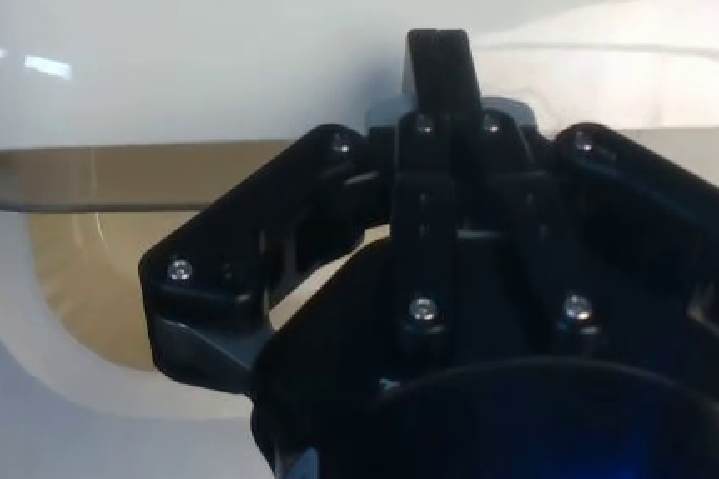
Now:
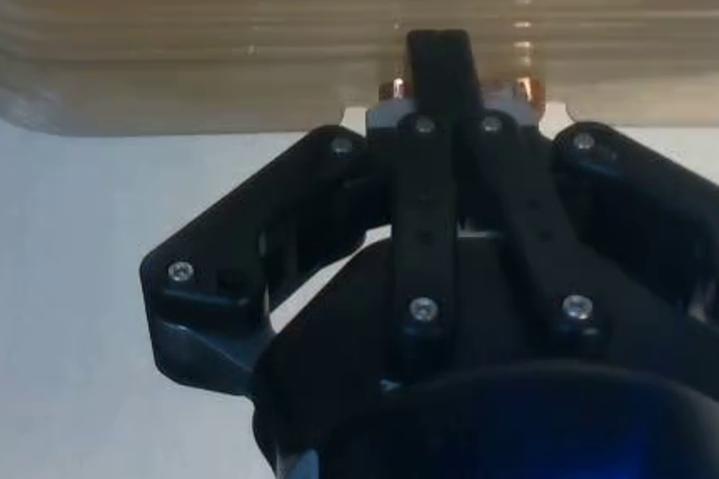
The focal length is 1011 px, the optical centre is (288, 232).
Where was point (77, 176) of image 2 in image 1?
[77, 473]
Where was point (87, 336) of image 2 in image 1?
out of view
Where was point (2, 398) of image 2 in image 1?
out of view
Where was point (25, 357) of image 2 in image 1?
out of view
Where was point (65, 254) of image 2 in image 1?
out of view
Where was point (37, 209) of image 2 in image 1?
out of view
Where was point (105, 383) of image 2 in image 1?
out of view
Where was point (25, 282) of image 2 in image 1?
out of view
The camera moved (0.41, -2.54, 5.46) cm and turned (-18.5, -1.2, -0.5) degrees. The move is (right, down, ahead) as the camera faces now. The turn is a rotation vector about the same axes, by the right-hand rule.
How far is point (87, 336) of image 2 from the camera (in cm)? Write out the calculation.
In image 1: out of view, so can't triangulate
Estimated depth: about 59.1 cm
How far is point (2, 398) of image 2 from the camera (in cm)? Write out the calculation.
In image 1: out of view, so can't triangulate
Estimated depth: about 61.4 cm
